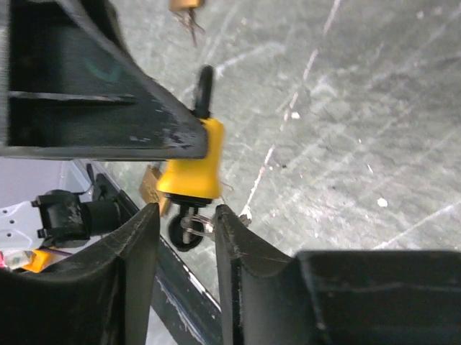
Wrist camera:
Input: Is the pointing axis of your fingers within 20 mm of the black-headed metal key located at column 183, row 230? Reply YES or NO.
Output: NO
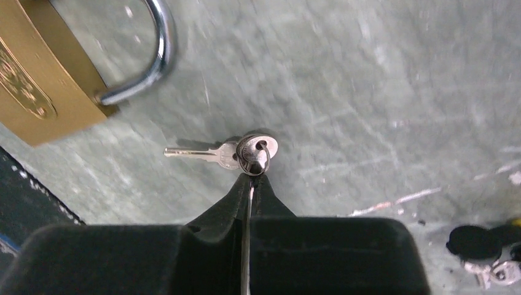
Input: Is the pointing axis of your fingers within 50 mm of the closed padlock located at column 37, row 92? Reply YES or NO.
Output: NO
